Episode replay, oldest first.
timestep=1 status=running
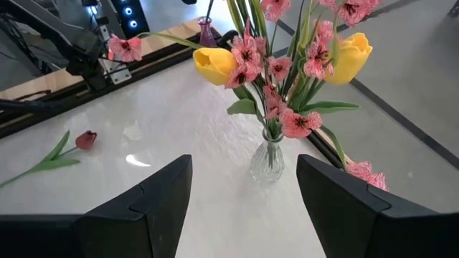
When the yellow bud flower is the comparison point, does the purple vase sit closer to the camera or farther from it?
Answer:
farther
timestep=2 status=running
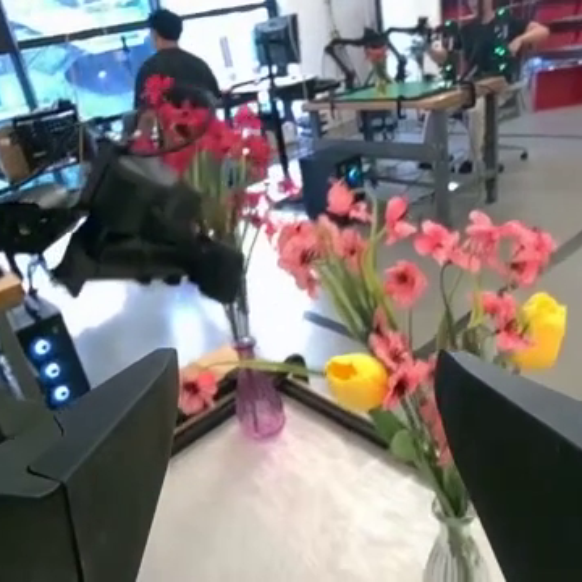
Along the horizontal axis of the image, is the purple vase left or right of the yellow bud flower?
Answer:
left
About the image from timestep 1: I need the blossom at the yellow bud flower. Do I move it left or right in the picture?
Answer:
right
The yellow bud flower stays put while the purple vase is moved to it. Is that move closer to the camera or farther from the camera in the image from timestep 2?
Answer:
closer
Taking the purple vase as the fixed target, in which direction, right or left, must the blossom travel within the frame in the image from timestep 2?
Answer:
left
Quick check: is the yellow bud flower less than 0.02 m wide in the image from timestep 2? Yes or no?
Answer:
No
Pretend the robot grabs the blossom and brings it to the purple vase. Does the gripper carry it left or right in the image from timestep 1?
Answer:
right
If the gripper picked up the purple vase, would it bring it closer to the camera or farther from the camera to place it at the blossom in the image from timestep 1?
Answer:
closer
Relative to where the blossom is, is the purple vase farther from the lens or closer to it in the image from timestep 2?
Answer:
farther
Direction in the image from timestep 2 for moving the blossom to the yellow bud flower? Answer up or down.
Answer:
down
